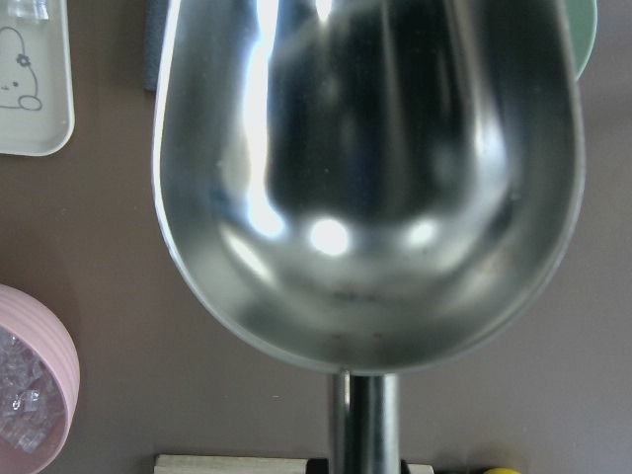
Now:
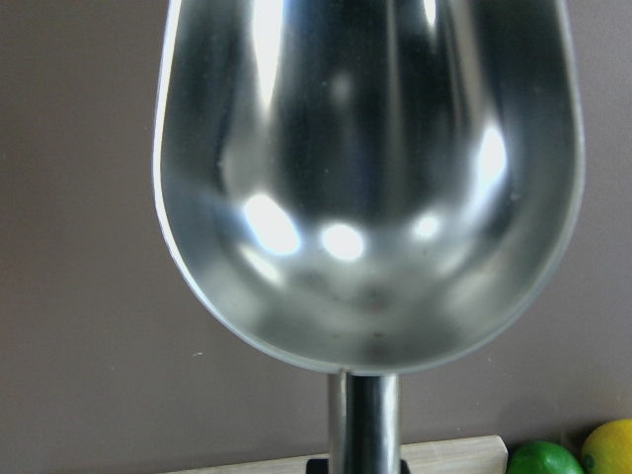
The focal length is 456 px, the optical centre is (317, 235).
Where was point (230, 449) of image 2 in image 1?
[275, 450]
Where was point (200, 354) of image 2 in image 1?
[274, 396]
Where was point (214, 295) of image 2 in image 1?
moved
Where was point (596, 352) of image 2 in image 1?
[494, 429]
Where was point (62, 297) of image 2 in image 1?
[209, 356]
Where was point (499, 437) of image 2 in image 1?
[430, 466]
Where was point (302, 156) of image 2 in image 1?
moved
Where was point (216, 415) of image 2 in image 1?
[273, 430]
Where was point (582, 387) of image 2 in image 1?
[482, 446]
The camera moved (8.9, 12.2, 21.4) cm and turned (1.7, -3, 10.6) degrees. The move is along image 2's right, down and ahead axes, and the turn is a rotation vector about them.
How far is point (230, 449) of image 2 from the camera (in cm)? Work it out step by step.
Same point in image 1: (275, 450)
Lens distortion: small
Corrected for the turn = (275, 450) rotated by (-1.7, 3, -10.6) degrees = (340, 468)
Shift in x = 340 − 230 = 110 px
Pixels from centre = 340 − 317 = 23 px
Depth = (focal length × move right − pixels from centre × move ahead) ÷ shift = (456 × 8.9 − 23 × 21.4) ÷ 110 = (4058.4 − 492.2) ÷ 110 = 3566.2 ÷ 110 = 32.4 cm
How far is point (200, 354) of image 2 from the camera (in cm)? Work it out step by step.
Same point in image 1: (274, 396)
Lens distortion: small
Corrected for the turn = (274, 396) rotated by (-1.7, 3, -10.6) degrees = (329, 414)
Shift in x = 329 − 200 = 129 px
Pixels from centre = 329 − 317 = 12 px
Depth = (focal length × move right − pixels from centre × move ahead) ÷ shift = (456 × 8.9 − 12 × 21.4) ÷ 129 = (4058.4 − 256.8) ÷ 129 = 3801.6 ÷ 129 = 29.5 cm
